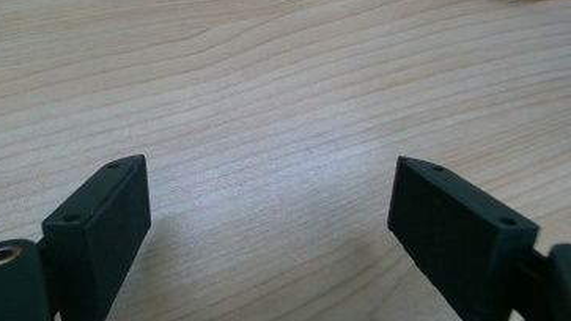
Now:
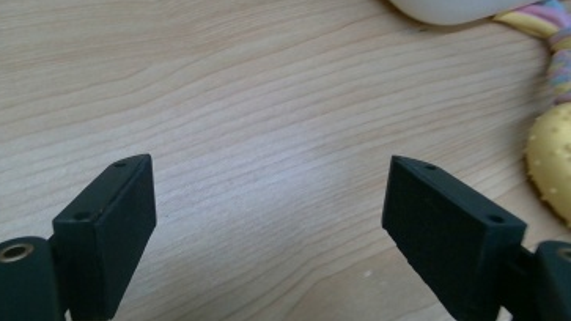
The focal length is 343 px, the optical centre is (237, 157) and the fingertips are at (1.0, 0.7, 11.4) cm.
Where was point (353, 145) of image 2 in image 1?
[444, 117]
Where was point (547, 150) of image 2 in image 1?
out of view
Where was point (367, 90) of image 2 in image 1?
[454, 59]
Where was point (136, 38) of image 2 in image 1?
out of view
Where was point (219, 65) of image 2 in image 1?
[289, 28]
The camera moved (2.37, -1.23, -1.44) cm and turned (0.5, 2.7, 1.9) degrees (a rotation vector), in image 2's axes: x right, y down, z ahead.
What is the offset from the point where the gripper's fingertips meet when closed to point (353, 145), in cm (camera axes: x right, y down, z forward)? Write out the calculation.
Same point in image 1: (444, 117)
Lens distortion: small
Corrected for the turn = (444, 117) rotated by (-0.5, -2.7, -1.9) degrees = (421, 115)
Disparity in x = 421 - 353 = 68 px
Pixels from centre = 421 - 237 = 184 px
Depth = (focal length · move right - pixels from centre · move ahead) / disparity = (343 · 2.37 - 184 · (-1.44)) / 68 = (812.91 - (-264.96)) / 68 = 1077.87 / 68 = 15.9 cm
Right of the camera = (x - centre x) · depth / focal length = (353 - 237) · 15.9 / 343 = 5.4 cm
Down from the camera = (y - centre y) · depth / focal length = (145 - 157) · 15.9 / 343 = -0.6 cm
From the fingertips = (right, down, depth) - fingertips = (5.4, -0.6, 15.9) - (1.0, 0.7, 11.4) = (4.4, -1.3, 4.5) cm
Would closing now pinch that exact spot? no
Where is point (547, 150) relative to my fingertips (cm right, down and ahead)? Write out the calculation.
Same point in image 1: out of view, so can't triangulate
Depth by eye ≈ 13.8 cm
Right of the camera = (x - centre x) · depth / focal length = (547 - 237) · 13.8 / 343 = 12.5 cm
Down from the camera = (y - centre y) · depth / focal length = (150 - 157) · 13.8 / 343 = -0.3 cm
From the fingertips = (right, down, depth) - fingertips = (12.5, -0.3, 13.8) - (1.0, 0.7, 11.4) = (11.5, -1.0, 2.4) cm
Would closing now pinch that exact spot? no
